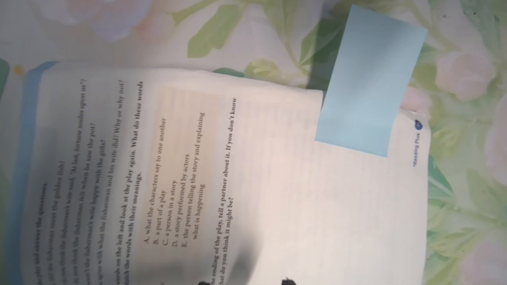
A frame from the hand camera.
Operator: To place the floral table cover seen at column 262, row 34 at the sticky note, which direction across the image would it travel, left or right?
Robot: right
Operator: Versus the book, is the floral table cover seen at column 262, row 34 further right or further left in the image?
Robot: right
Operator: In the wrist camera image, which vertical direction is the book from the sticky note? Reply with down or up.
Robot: down
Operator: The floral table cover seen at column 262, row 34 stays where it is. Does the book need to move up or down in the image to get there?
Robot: up
